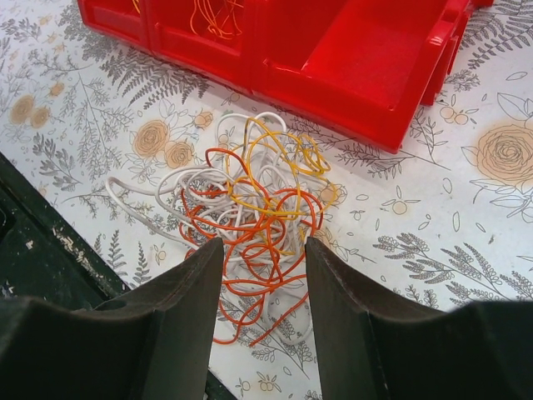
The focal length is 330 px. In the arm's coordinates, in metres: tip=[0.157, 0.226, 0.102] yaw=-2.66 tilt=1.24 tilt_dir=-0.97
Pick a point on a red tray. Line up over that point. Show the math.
Red tray: at (354, 66)
Where the gripper would land: (307, 272)
Offset right in the picture ≈ 0.047 m
Offset up in the picture ≈ 0.161 m
Picture right, in the arm's axes = (cos(yaw), sin(yaw)) = (cos(-2.66), sin(-2.66)) = (-0.886, -0.463)
Picture up, in the arm's axes = (-sin(yaw), cos(yaw)) = (0.463, -0.886)
Move = offset right * picture right + offset up * picture up = 0.047 * (-0.886, -0.463) + 0.161 * (0.463, -0.886) = (0.033, -0.164) m
Goal = tip + move = (0.157, 0.226) + (0.033, -0.164) = (0.190, 0.062) m
Length of the move = sqrt(0.033^2 + (-0.164)^2) = 0.167 m
Already lined up (within 0.02 m)? 0.167 >= 0.02, so no
